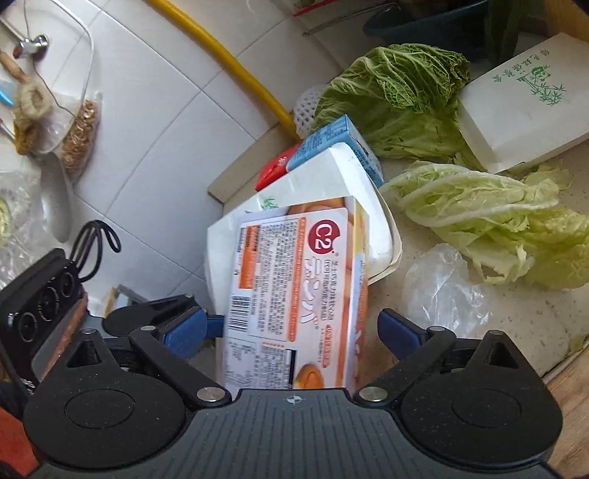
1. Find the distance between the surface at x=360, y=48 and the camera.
That's 31.4cm.
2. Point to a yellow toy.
No yellow toy in view, so I can't say.
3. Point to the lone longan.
I don't see a lone longan.
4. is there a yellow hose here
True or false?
True.
